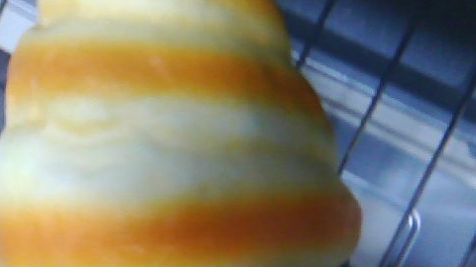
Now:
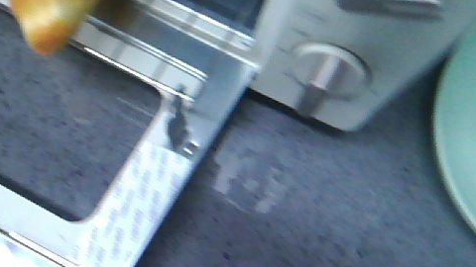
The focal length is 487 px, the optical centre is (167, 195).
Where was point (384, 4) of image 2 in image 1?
out of view
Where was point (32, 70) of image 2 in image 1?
hidden
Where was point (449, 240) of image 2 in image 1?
out of view
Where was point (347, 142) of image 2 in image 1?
out of view
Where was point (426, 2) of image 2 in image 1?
out of view
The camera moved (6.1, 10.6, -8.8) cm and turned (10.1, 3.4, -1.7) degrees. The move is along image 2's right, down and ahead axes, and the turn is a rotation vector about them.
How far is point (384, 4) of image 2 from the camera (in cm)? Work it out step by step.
In image 1: out of view, so can't triangulate
Depth by eye: about 16.0 cm
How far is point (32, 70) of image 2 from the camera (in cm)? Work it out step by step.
In image 1: hidden, so can't triangulate
Depth by eye: about 31.1 cm
